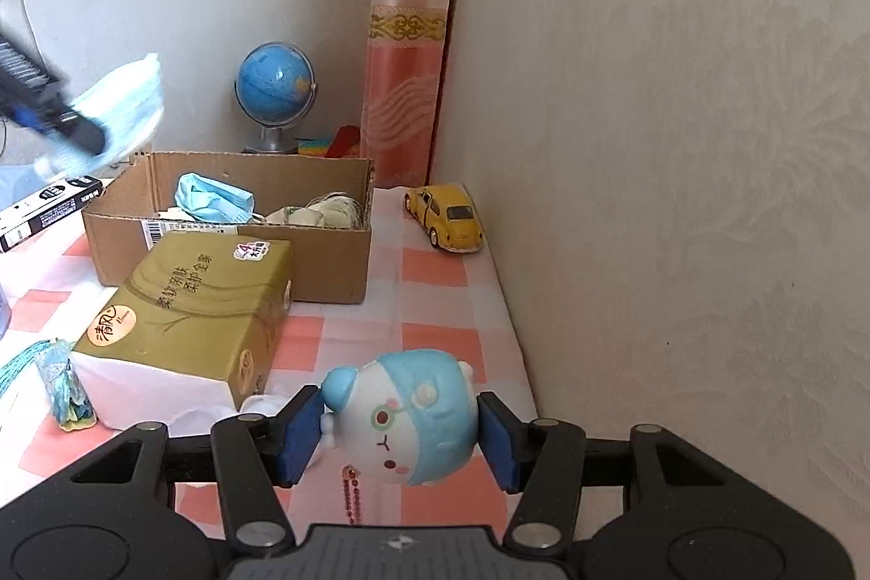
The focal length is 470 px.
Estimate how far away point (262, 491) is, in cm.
6.7
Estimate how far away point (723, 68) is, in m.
0.127
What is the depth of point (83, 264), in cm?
35.7
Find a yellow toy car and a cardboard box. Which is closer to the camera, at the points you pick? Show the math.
Yellow toy car: at (445, 212), depth: about 42.6 cm
Cardboard box: at (121, 221), depth: about 29.4 cm
Compare the depths: 29.4 < 42.6
Answer: cardboard box
